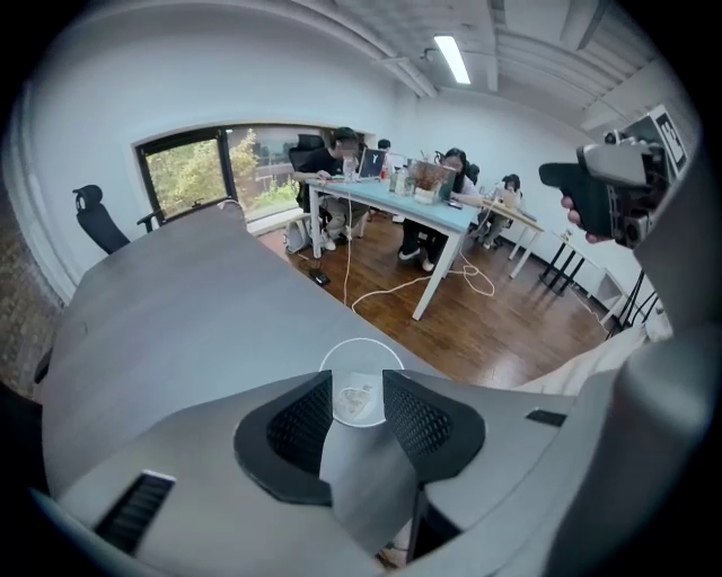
**Question:** For this image, determine the depth of the surface at [305, 219]. A rough figure will do. Don't use digits.
**Answer:** One hundred fifty-four centimetres

**Question:** Estimate depth: the surface at [407, 302]. A rough figure will do. Don't use digits.
**Answer:** One hundred thirty-three centimetres

**Question:** With the surface at [281, 367] as zero, what's the depth of the surface at [279, 144]? A rough figure will do. Don't use digits.
**Answer:** One hundred forty-six centimetres

**Question:** Which one is deeper in the image, the surface at [443, 207] or the surface at [270, 215]?
**Answer:** The surface at [270, 215]

**Question:** the depth at the surface at [280, 138]? A rough figure will do. Don't use digits.
**Answer:** One hundred sixty-two centimetres

**Question:** How far does the surface at [281, 367] sit from the surface at [279, 144]? A rough figure will do. Don't use digits.
**Answer:** Two hundred fifty-four centimetres

**Question:** Determine the distance from the surface at [305, 219] to the surface at [280, 138]. A rough figure will do. Don't use digits.
**Answer:** One hundred twenty-nine centimetres

